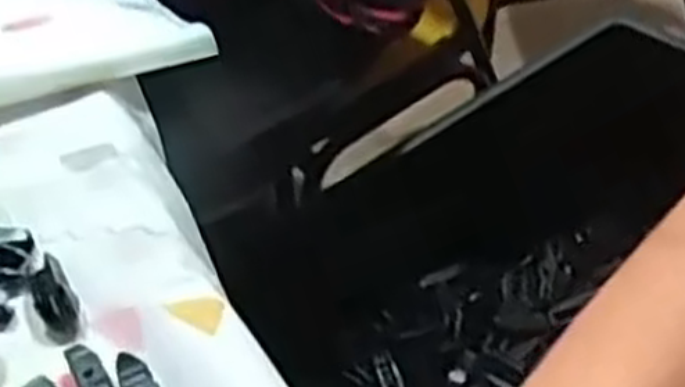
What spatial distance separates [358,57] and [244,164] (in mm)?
135

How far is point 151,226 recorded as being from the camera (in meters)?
0.549

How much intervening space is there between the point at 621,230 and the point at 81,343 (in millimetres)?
790

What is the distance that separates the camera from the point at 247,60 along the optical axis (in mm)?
891

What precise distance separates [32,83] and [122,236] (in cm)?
15.5

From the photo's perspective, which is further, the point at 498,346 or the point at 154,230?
the point at 498,346

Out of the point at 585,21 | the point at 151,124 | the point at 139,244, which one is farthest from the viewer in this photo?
the point at 585,21

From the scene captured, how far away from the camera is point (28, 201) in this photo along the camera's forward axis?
578 millimetres

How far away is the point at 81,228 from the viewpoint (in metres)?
0.569

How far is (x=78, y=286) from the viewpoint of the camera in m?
0.538

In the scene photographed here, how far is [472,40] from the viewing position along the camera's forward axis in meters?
1.143

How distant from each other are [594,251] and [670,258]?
879mm

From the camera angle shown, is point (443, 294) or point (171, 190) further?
point (443, 294)

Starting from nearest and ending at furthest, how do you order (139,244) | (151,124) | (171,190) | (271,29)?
(139,244) → (171,190) → (151,124) → (271,29)

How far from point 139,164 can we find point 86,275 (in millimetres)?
90

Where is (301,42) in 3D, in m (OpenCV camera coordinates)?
(-0.034, -0.126, 0.910)

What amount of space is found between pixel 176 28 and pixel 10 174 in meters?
0.163

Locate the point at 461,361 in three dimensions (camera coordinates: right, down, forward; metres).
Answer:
(0.104, 0.146, 0.948)

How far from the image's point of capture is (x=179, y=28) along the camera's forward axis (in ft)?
2.329

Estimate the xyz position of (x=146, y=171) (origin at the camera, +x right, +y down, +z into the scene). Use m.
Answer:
(-0.107, -0.012, 0.607)

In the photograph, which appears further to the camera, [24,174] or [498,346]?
[498,346]

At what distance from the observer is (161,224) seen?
554 mm

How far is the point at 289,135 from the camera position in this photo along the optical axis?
100.2cm
